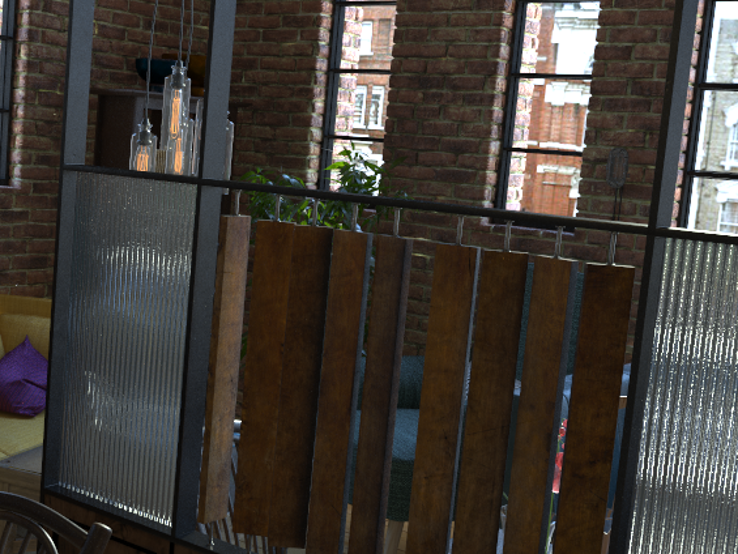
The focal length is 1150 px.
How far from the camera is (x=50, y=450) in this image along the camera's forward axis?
2.06 m

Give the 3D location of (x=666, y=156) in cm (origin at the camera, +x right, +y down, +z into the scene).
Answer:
(35, -14, 143)

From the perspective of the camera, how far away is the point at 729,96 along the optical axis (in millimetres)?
4664

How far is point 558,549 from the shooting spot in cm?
152

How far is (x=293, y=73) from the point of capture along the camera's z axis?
5431 millimetres

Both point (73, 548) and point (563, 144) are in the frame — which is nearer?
point (73, 548)

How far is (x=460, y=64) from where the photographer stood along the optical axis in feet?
16.3

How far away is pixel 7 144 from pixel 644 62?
2630 millimetres

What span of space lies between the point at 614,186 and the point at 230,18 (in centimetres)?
300

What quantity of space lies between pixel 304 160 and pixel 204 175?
3616 millimetres

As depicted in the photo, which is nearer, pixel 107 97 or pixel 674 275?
pixel 674 275

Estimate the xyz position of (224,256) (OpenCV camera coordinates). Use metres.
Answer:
(-0.23, -0.03, 1.79)

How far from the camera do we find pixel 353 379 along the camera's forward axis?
1.70 m

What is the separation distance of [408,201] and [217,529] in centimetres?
95

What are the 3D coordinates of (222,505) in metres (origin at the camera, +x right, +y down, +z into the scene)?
(-0.24, 0.37, 1.88)

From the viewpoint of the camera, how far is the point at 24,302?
15.6 feet

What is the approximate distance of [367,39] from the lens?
5.37 meters

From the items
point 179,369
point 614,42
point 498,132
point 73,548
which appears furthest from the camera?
point 498,132

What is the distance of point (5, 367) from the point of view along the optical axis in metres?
4.35

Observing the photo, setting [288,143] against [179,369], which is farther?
[288,143]

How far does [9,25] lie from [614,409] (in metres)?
3.98

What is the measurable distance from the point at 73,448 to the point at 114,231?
0.41 metres

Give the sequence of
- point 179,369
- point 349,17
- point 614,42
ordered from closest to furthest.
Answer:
1. point 179,369
2. point 614,42
3. point 349,17
